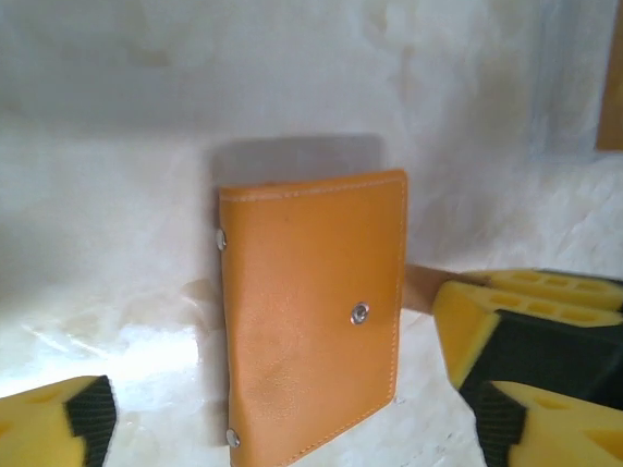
Between the spot at (200, 381) and the spot at (417, 409), the more distant from the lens is the spot at (417, 409).
The spot at (603, 262) has a depth from the camera of 0.393 m.
Between the spot at (341, 194) and the spot at (622, 260), the one that lies farther from the camera is the spot at (622, 260).
The spot at (358, 289) is at a depth of 0.159 m.
Seen from the camera, the spot at (15, 45) lies at a depth of 0.094 m.
